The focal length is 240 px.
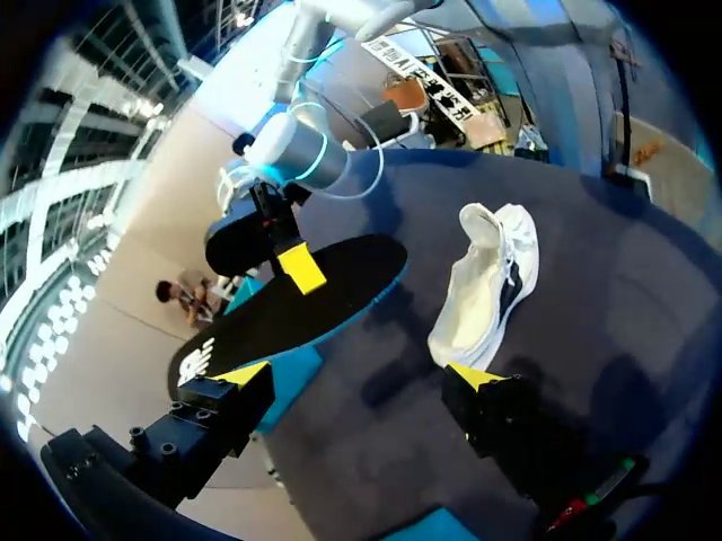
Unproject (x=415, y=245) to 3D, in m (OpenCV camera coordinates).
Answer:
(0.124, -0.068, 0.509)

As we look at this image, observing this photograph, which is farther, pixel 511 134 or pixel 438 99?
pixel 438 99

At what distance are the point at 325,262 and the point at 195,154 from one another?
2313mm

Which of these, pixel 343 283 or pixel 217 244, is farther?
pixel 217 244

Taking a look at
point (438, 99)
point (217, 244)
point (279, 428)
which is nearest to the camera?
point (217, 244)

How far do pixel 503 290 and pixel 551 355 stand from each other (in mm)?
132

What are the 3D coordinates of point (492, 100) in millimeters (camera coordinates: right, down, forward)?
(1280, -1684, 1553)

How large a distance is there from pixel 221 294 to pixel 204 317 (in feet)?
2.019

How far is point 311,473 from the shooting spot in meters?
0.392

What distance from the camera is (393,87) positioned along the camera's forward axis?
4.537 ft

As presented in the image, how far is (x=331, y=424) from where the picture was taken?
0.433m

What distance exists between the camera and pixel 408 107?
146.6 centimetres

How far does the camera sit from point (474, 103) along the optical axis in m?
1.699

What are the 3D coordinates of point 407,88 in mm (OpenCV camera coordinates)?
(370, -1422, 1367)

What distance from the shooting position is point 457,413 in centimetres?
8.3

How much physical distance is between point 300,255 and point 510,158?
0.528 m

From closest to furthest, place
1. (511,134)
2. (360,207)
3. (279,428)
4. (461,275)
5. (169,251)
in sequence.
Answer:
(461,275) → (279,428) → (360,207) → (511,134) → (169,251)

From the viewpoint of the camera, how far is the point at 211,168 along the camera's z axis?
1.754 m

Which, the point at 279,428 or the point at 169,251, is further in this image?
the point at 169,251

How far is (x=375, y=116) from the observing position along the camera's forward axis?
4.339 feet

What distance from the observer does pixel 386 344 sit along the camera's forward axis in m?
0.448

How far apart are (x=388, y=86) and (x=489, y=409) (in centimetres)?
204.2

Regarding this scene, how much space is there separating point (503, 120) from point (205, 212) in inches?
112.03
